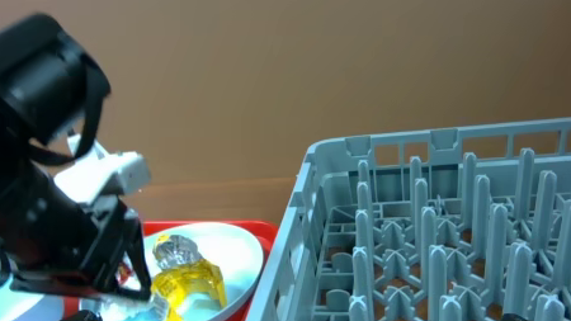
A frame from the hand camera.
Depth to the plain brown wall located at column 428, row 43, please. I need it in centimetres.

54.8

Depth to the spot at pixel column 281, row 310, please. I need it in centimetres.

27.1

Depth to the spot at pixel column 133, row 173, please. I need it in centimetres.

35.4

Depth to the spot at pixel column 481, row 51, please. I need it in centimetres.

53.9

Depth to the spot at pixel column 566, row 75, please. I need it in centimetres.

52.9

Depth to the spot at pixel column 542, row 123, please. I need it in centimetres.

42.4

